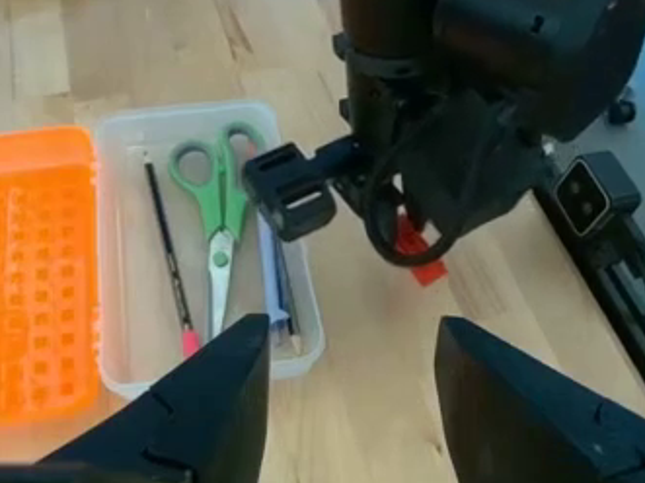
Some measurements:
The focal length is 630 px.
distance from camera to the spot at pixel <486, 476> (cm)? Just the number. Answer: 8.5
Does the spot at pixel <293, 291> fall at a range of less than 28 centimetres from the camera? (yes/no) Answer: no
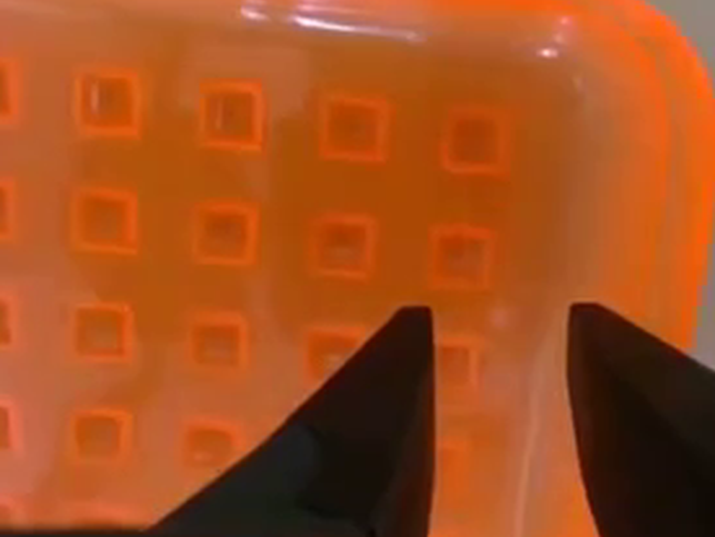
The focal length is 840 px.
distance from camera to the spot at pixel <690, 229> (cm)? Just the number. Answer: 11.8
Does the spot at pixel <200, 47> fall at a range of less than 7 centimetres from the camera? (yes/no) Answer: no
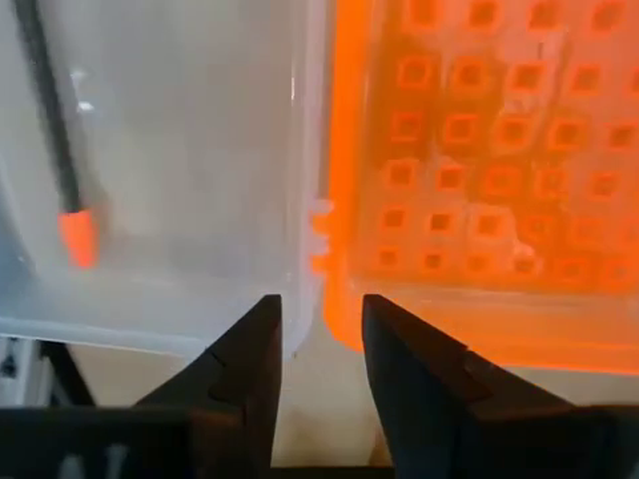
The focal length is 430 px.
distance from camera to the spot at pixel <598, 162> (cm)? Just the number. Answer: 14.9
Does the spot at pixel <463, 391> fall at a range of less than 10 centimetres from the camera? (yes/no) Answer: yes
